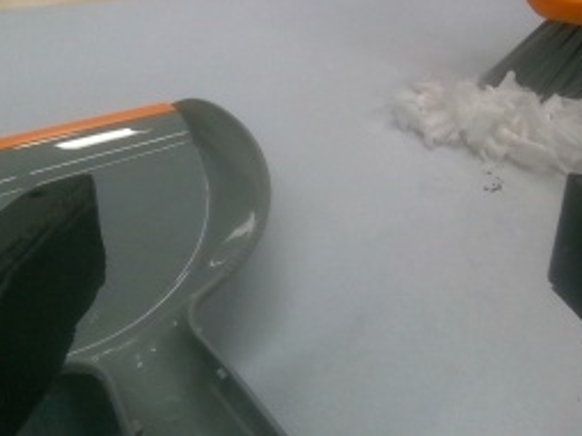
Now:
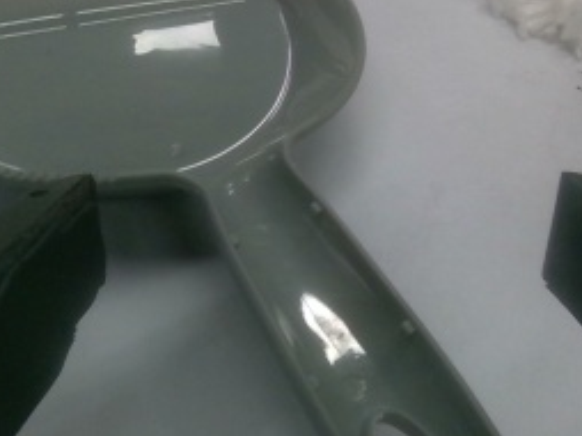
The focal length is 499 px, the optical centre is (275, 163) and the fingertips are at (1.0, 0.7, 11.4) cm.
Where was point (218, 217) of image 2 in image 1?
[119, 404]
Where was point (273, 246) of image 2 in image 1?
[185, 419]
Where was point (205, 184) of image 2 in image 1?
[106, 365]
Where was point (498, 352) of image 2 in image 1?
out of view
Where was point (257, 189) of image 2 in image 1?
[166, 357]
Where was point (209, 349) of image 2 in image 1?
out of view
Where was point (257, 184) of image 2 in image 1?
[165, 352]
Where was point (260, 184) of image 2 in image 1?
[167, 352]
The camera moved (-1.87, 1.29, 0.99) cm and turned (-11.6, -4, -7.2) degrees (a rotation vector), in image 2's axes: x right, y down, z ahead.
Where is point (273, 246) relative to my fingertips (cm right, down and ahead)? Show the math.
Same point in image 1: (185, 419)
Lens distortion: small
With the camera's turn undone = (185, 419) rotated by (11.6, 4, 7.2) degrees = (203, 290)
Parallax in x = 203 - 273 = -70 px
Pixels from centre = 203 - 275 = -72 px
Depth = (focal length × move right - pixels from centre × move ahead) / parallax = (499 × (-1.87) - (-72) × 0.99) / (-70) = (-933.13 - (-71.28)) / (-70) = -861.85 / (-70) = 12.3 cm
Right of the camera = (x - centre x) × depth / focal length = (273 - 275) × 12.3 / 499 = 0.0 cm
Down from the camera = (y - centre y) × depth / focal length = (246 - 163) × 12.3 / 499 = 2.0 cm
From the fingertips = (right, down, depth) - fingertips = (0.0, 2.0, 12.3) - (1.0, 0.7, 11.4) = (-1.0, 1.3, 0.9) cm
Between the fingers? maybe
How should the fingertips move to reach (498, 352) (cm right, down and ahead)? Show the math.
Same point in image 1: out of view, so can't triangulate
Depth ≈ 14.4 cm
Right of the camera = (x - centre x) × depth / focal length = (498 - 275) × 14.4 / 499 = 6.4 cm
Down from the camera = (y - centre y) × depth / focal length = (352 - 163) × 14.4 / 499 = 5.5 cm
From the fingertips = (right, down, depth) - fingertips = (6.4, 5.5, 14.4) - (1.0, 0.7, 11.4) = (5.4, 4.8, 3.0) cm
Between the fingers? no
